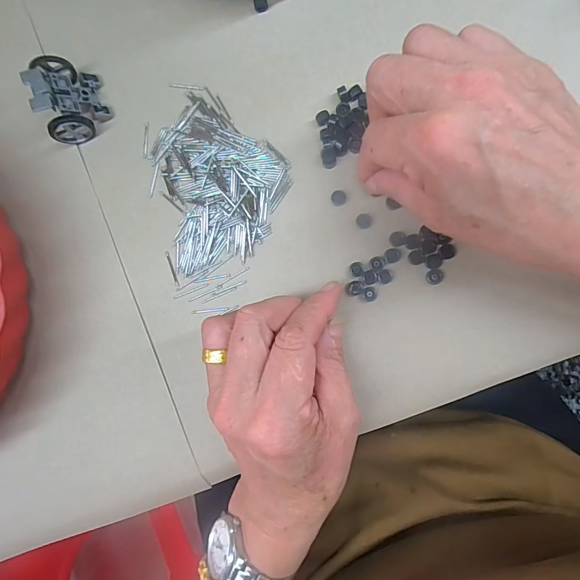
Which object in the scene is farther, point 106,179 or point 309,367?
point 106,179

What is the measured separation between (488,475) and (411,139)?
21.5 centimetres

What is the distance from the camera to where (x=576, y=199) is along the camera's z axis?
146mm

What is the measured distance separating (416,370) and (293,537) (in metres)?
0.12

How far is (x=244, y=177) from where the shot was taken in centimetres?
24.5

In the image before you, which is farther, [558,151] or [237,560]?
[237,560]

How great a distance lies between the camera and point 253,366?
0.18 m

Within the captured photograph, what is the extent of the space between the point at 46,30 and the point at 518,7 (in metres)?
0.32

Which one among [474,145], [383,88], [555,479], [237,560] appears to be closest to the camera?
[474,145]

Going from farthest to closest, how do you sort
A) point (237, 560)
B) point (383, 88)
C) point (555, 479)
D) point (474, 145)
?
point (555, 479), point (237, 560), point (383, 88), point (474, 145)

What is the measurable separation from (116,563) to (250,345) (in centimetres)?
127.5

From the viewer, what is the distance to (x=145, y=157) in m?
0.26

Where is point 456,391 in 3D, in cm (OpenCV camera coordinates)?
(10.2, 6.2, 22.9)

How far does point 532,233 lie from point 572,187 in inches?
0.85

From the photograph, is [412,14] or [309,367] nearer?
[309,367]

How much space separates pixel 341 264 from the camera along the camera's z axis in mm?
240

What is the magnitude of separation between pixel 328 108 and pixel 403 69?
0.262ft

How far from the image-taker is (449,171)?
151 mm

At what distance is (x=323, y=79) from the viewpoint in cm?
24.4

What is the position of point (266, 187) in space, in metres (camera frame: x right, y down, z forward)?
(-0.016, -0.067, 0.245)

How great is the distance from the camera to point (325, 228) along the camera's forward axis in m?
0.24

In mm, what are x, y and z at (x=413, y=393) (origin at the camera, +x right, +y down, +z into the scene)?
(77, 65, 234)

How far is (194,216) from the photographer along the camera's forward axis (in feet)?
0.82
